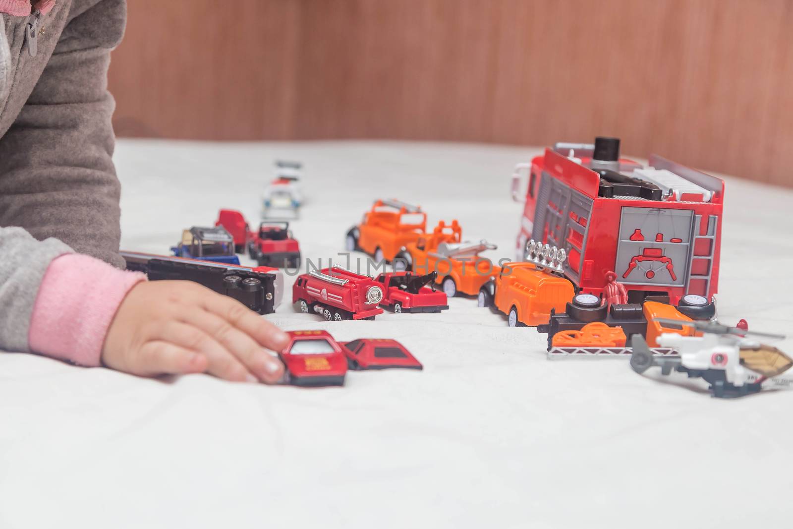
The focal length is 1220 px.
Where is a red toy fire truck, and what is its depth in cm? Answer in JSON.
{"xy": [622, 221], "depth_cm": 85.9}
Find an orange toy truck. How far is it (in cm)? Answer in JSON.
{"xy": [450, 259], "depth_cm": 96.8}
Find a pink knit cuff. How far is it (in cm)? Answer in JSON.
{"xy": [77, 308], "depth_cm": 65.8}
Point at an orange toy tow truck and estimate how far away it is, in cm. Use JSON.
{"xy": [614, 326], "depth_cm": 79.0}
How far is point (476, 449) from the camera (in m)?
0.612
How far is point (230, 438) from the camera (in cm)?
60.4
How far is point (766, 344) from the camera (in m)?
0.700
